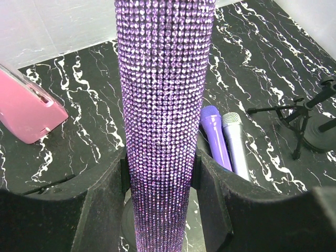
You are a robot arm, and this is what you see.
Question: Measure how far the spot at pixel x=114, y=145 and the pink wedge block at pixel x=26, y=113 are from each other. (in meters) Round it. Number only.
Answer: 0.18

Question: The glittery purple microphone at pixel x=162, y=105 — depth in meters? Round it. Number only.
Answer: 0.09

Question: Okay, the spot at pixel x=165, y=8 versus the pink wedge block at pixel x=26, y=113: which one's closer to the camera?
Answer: spot at pixel x=165, y=8

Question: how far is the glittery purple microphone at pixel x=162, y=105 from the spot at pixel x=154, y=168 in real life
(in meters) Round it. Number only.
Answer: 0.03

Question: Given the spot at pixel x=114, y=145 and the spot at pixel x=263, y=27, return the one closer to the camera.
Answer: spot at pixel x=114, y=145

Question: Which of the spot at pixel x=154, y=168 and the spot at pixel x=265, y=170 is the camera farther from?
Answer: spot at pixel x=265, y=170

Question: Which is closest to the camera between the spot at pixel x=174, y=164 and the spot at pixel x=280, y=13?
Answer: spot at pixel x=174, y=164

